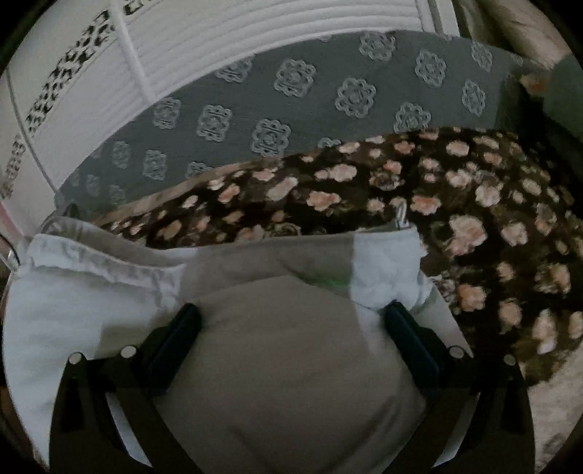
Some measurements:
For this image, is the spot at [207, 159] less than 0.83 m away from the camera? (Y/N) Y
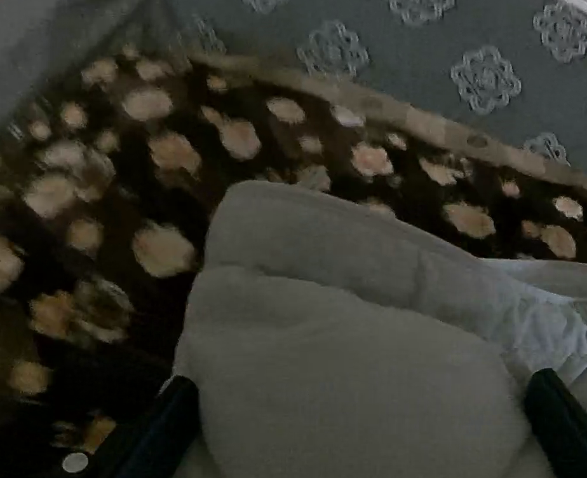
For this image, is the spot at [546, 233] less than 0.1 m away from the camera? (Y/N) N
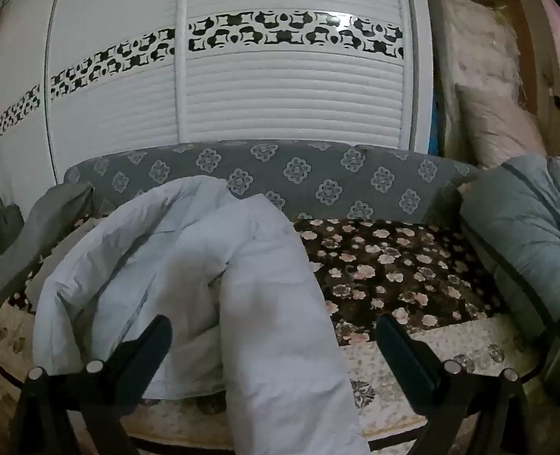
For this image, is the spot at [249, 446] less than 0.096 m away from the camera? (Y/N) N
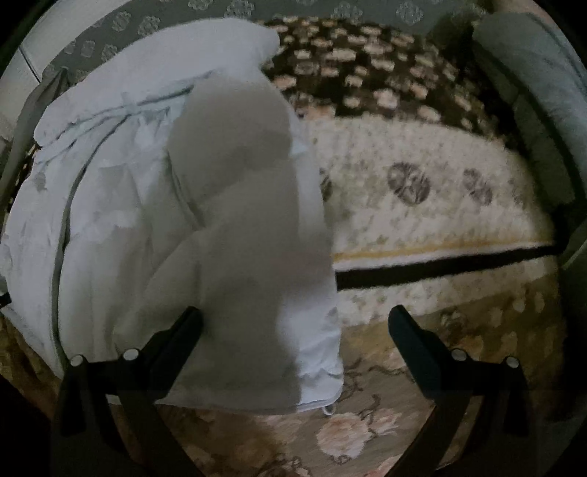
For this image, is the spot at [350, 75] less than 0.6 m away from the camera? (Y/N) Y
